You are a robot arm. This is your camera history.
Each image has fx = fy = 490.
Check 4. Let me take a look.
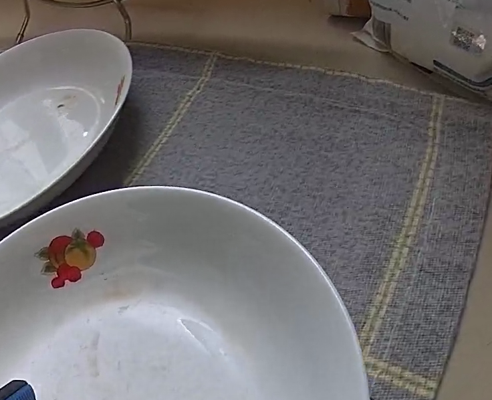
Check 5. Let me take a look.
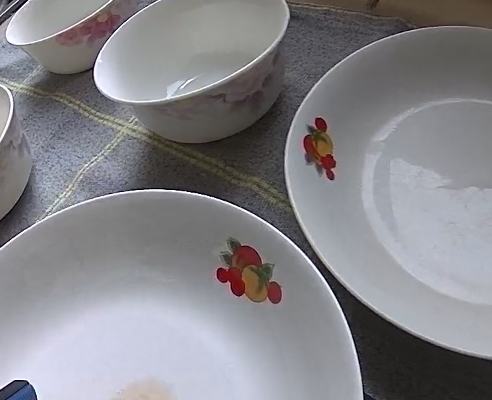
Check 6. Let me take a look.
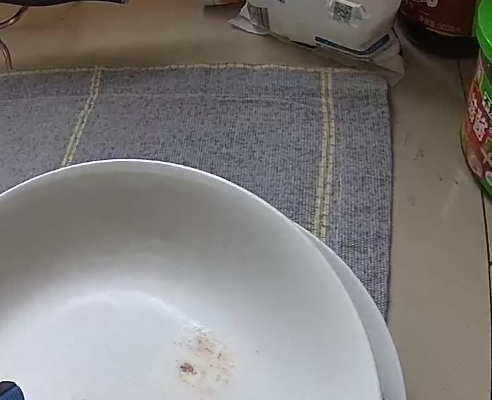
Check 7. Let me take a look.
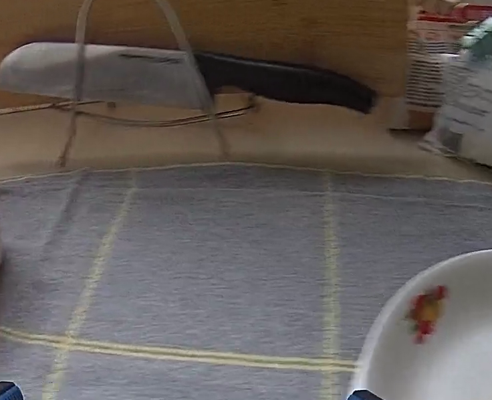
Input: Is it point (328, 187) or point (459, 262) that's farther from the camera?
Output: Point (328, 187) is the more distant one.
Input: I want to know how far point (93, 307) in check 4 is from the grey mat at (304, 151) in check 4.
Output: Approximately 13.3 centimeters.
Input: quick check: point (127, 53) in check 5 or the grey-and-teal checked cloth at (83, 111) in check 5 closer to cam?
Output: It looks like point (127, 53) in check 5 is nearer.
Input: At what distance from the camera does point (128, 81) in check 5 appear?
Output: Somewhere near 27.7 centimeters.
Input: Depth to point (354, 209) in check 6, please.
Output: 22.7 centimeters, roughly.
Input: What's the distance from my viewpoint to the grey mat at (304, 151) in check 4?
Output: About 25.4 centimeters.
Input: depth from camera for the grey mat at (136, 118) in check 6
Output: 28.2 centimeters from the camera.
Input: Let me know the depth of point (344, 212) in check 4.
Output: Close to 22.5 centimeters.
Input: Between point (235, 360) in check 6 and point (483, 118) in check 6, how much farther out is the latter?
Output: 5.9 centimeters farther.
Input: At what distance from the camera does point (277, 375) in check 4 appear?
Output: Depth: 14.1 centimeters.
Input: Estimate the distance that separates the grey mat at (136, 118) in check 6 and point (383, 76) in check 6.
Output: About 14.3 centimeters apart.
